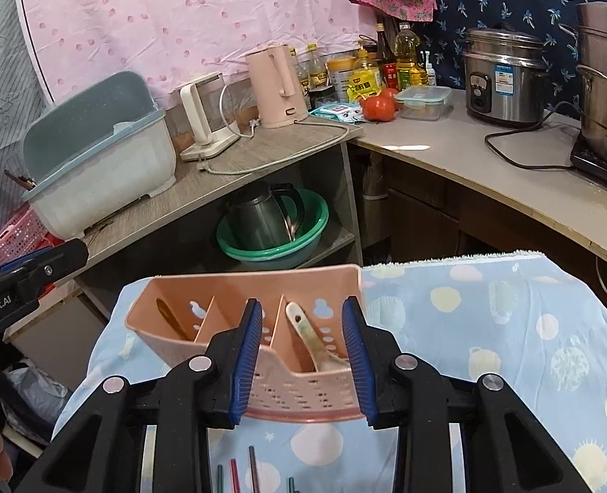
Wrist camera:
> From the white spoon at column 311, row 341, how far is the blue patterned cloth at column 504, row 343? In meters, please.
About 0.196 m, straight-line.
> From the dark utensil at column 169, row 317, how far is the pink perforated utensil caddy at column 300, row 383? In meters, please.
About 0.146 m, straight-line.
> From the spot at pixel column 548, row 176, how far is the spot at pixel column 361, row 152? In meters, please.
About 0.554 m, straight-line.
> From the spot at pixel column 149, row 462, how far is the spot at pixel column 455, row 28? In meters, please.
About 1.374 m, straight-line.
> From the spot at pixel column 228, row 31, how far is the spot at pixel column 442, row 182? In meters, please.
About 0.773 m, straight-line.
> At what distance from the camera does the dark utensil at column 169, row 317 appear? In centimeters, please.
Roughly 26.2 cm from the viewpoint.
